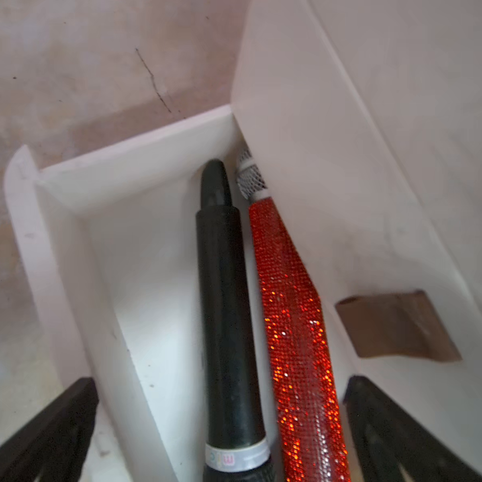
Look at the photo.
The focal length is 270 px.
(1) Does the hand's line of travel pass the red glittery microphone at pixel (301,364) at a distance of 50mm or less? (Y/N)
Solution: N
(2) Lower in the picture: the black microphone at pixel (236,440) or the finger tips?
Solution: the black microphone at pixel (236,440)
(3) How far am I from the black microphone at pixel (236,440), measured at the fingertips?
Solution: approx. 77mm
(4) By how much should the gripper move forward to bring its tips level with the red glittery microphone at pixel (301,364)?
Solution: approx. 50mm
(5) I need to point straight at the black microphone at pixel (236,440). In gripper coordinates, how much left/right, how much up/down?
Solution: 8mm to the right, 72mm down
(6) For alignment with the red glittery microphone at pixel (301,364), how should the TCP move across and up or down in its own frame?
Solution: 48mm to the right, 48mm down
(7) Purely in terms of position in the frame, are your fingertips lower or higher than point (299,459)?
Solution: higher
